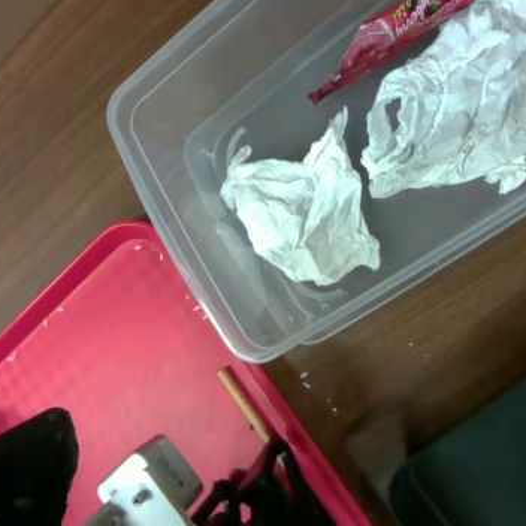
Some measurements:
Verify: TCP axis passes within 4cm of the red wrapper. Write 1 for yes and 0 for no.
0
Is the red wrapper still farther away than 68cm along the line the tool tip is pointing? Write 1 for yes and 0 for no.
0
